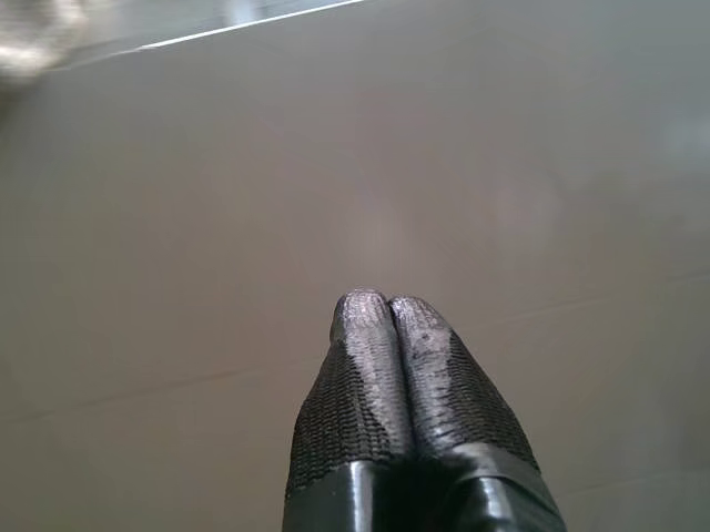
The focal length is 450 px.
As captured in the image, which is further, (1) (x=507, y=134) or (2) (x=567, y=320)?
(2) (x=567, y=320)

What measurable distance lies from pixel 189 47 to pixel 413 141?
140 millimetres

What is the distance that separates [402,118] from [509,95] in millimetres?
68

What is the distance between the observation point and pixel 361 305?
0.267 ft

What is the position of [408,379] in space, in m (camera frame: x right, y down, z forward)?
(0.008, 0.017, 0.067)

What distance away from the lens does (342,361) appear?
6.8 centimetres

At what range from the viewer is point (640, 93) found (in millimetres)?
284

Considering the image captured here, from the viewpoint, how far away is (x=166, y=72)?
0.252 metres

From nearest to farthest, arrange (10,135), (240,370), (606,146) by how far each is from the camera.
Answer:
(10,135)
(606,146)
(240,370)

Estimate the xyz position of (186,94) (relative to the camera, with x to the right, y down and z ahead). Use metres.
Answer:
(-0.098, -0.099, 0.258)

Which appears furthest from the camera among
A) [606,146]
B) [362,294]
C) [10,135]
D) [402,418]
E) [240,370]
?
[240,370]

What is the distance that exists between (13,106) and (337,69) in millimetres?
183

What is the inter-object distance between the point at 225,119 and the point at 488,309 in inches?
9.07

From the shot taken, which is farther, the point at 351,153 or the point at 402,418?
the point at 351,153

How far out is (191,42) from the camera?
0.811ft

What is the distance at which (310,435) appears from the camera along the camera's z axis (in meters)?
0.062

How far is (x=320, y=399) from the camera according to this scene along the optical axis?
65 mm

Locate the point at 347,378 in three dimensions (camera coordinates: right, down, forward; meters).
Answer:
(-0.001, 0.016, 0.065)

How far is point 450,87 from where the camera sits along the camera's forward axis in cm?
27.1

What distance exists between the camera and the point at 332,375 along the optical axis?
0.067m

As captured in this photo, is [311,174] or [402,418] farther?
[311,174]

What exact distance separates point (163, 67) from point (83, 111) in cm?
5.3

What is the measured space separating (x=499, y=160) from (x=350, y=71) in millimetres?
112
